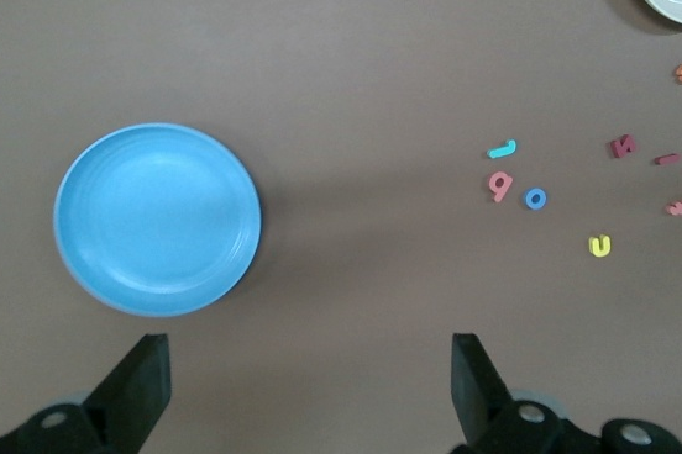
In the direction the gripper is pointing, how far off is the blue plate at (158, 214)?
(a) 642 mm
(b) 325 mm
b
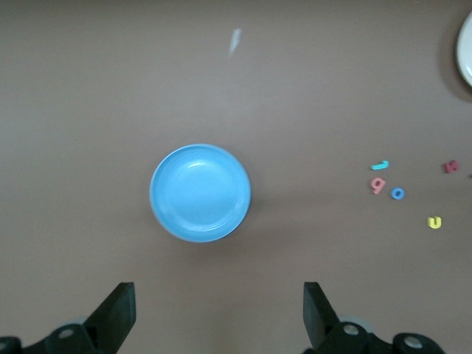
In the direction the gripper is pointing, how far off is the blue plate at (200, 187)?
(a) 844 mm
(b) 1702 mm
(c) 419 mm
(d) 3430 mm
c
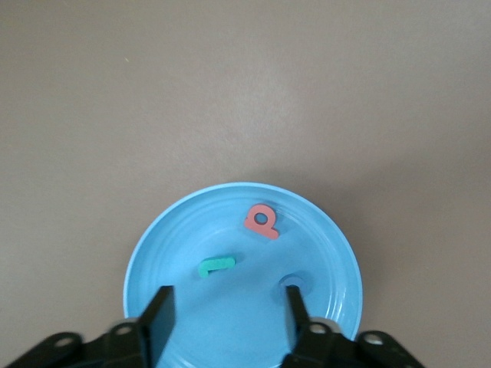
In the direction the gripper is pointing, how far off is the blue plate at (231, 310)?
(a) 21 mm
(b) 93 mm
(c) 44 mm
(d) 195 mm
b
